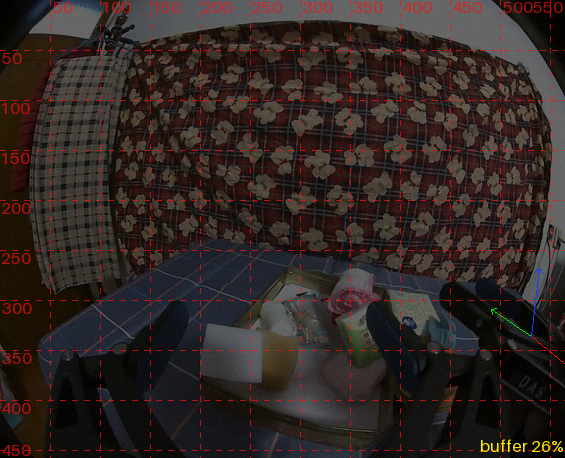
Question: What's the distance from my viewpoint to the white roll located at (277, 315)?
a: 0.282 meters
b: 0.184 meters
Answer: a

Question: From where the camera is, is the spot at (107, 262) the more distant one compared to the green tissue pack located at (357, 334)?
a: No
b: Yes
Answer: b

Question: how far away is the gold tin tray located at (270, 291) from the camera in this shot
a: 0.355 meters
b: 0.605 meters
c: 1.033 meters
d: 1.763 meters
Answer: a

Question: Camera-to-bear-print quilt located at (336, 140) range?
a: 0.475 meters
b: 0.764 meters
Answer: a

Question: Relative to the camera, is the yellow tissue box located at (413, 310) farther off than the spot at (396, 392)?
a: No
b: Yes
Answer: b

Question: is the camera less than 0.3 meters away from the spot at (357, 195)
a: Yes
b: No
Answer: b

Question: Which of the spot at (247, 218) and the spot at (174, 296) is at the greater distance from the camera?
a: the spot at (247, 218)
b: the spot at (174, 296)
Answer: a

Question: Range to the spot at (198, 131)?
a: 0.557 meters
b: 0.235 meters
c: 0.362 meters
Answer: a

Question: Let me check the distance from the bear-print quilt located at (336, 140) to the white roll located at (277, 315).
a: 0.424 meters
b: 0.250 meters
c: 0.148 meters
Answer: a

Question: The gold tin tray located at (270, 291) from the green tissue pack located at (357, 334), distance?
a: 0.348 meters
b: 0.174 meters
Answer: b

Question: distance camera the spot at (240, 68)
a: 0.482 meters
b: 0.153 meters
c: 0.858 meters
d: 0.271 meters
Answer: a

